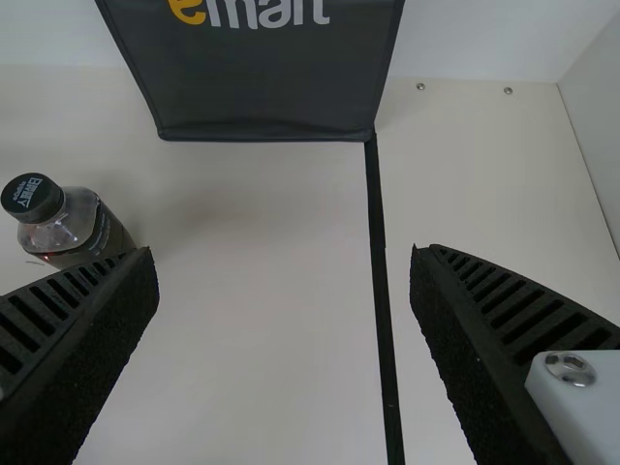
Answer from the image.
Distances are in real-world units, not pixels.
| distance from the point at x=597, y=176 to the point at x=8, y=311 | 65 cm |
| the point at x=287, y=31 farther than the point at x=8, y=311 by | 29 cm |
| depth of the point at x=103, y=427 | 37 cm |
| depth to the point at x=540, y=262 | 48 cm |
| the point at x=540, y=262 ↔ the point at x=108, y=170 distance | 57 cm |
| depth of the point at x=597, y=176 | 53 cm |
